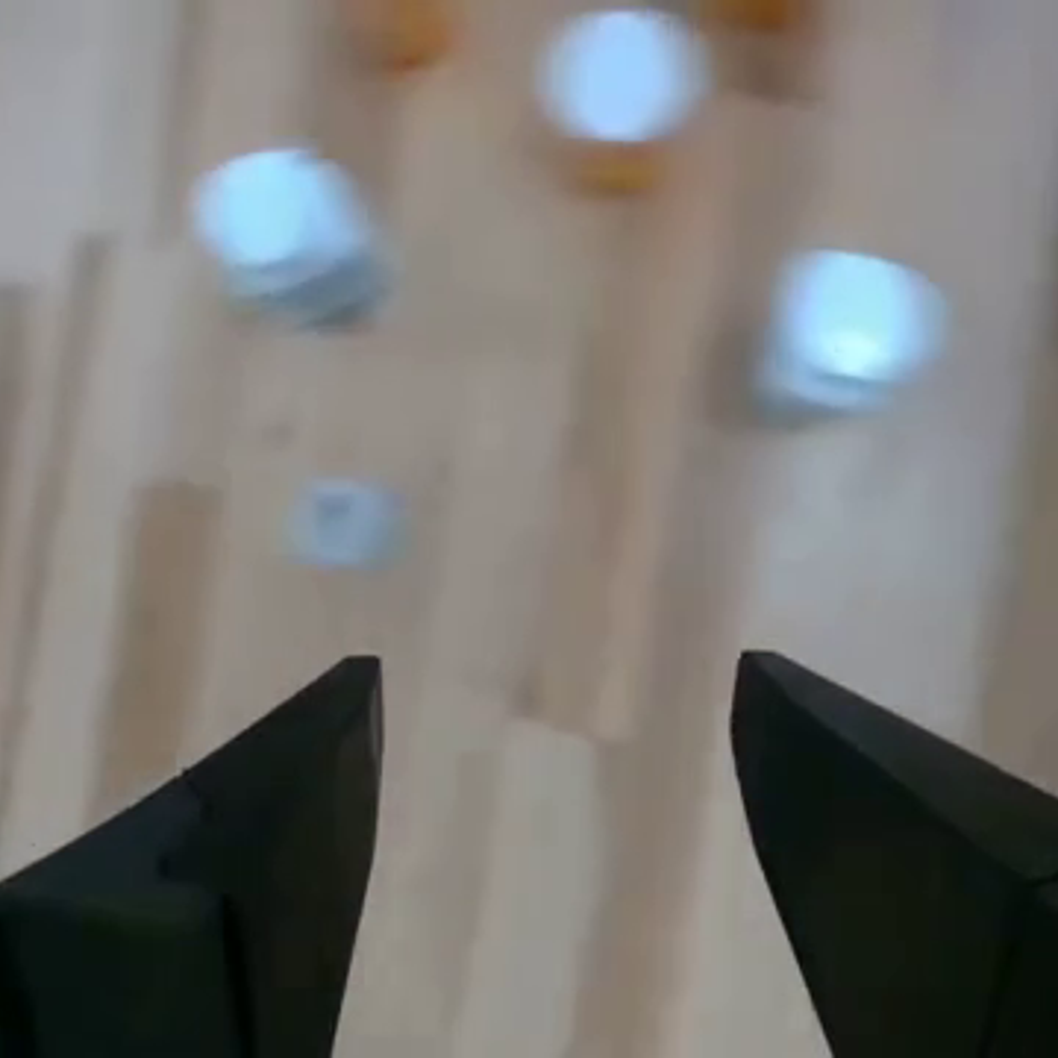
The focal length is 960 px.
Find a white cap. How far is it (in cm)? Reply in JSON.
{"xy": [624, 63], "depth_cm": 31.7}
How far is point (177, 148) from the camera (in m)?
0.407
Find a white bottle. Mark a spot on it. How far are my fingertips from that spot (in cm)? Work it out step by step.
Where the fingertips would meet: at (556, 704), depth ≈ 10.9 cm
White bottle: at (286, 230), depth ≈ 31.6 cm
Forward = object depth - fingertip depth = 31.6 - 10.9 = 20.7 cm
Right of the fingertips ≈ -6.9 cm
Down from the fingertips ≈ -12.0 cm
Distance = sqrt(forward^2 + right^2 + down^2) = sqrt(20.7^2 + (-6.9)^2 + (-12.0)^2) = 24.9 cm
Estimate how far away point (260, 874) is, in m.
0.065
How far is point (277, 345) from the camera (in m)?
0.402
